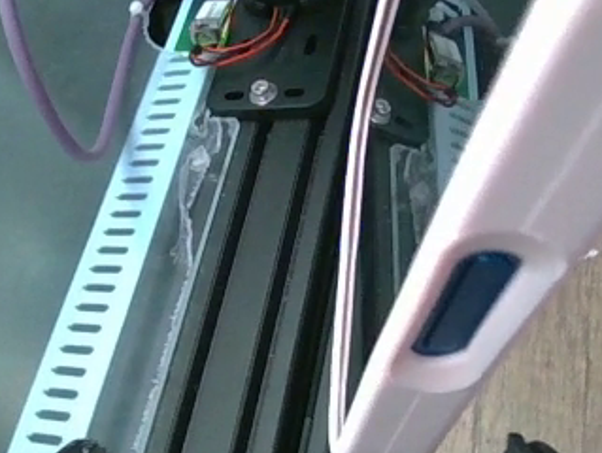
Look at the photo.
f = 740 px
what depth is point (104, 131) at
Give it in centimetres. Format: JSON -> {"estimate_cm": 42.6}
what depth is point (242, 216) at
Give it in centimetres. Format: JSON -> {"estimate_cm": 37.5}
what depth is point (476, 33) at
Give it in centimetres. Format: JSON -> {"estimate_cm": 38.8}
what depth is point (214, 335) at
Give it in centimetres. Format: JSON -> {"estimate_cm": 34.4}
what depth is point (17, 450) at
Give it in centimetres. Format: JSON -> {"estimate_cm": 33.5}
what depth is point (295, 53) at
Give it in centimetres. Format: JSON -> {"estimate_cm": 40.4}
